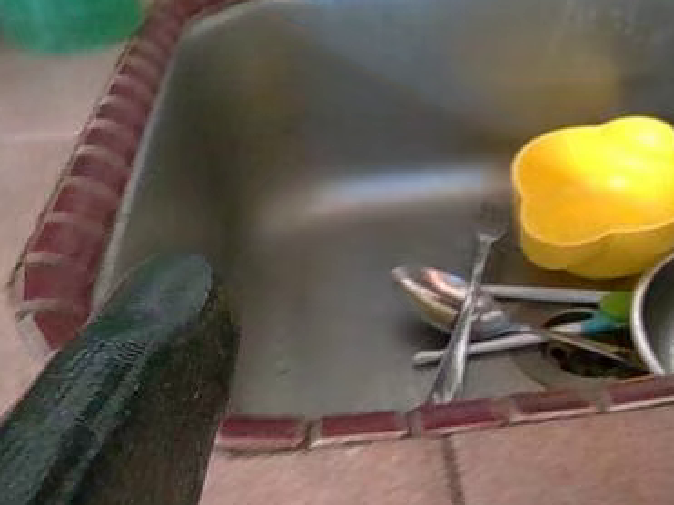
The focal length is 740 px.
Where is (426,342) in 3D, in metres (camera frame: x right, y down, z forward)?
(0.047, 0.048, 0.386)

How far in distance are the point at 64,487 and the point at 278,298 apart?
0.35 meters

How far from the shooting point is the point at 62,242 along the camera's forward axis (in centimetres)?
21.2

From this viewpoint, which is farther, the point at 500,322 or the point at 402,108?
the point at 402,108

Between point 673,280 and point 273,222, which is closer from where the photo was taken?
point 673,280

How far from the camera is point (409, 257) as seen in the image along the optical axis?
43.6 cm

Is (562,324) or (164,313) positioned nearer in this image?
(164,313)

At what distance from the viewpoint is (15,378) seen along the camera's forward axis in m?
0.17

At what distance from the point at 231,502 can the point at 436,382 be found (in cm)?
23.8

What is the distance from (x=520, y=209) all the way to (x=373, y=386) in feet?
0.41

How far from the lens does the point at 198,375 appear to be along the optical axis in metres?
0.09

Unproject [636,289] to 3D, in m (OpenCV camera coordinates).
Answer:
(0.152, 0.019, 0.357)

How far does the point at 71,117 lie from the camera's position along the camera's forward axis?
27.5 cm

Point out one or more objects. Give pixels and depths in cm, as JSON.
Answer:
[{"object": "cutlery", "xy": [467, 309], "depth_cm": 38.6}, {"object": "yellow bowl", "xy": [604, 195], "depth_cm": 40.7}]

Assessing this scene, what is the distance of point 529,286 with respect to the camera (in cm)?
41.1

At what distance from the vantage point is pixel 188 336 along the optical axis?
8.3 cm

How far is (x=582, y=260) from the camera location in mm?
379

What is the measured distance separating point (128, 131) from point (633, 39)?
1.018 feet
